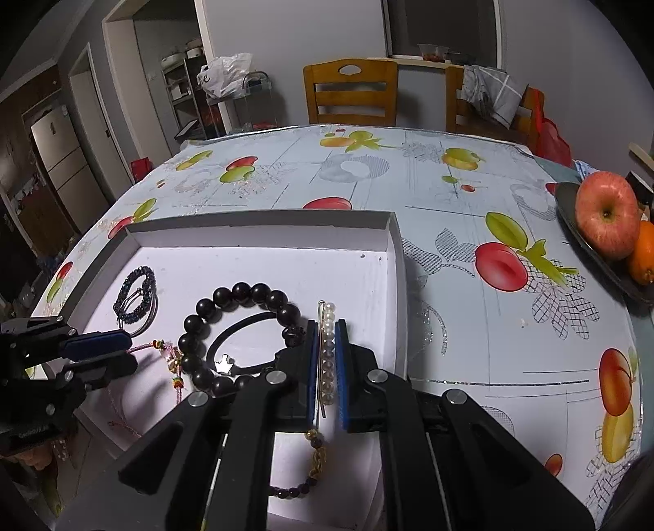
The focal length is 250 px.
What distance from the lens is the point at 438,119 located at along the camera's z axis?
0.916 metres

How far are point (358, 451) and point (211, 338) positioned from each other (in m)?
0.117

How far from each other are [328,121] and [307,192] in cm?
92.7

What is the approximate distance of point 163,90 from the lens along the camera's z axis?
5.201 ft

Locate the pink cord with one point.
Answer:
[163, 347]

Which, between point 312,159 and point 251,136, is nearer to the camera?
point 312,159

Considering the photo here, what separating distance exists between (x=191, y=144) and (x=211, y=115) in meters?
1.992

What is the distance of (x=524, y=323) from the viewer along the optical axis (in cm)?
13.2

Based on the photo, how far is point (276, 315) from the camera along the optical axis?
0.493ft

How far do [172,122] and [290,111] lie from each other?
1.656 m

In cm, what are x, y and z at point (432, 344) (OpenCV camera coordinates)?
(6.6, 4.6, 13.8)

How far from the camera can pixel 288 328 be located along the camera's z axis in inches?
5.61

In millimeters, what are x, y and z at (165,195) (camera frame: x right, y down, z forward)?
(-262, -120, 345)

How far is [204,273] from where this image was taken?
19.9cm

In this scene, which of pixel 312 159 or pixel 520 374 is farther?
pixel 312 159

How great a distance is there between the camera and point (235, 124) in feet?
4.096

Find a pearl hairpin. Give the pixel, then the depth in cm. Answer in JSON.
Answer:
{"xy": [327, 322], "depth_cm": 13.4}

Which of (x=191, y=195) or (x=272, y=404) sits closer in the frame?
(x=272, y=404)

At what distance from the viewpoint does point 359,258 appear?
0.612 feet
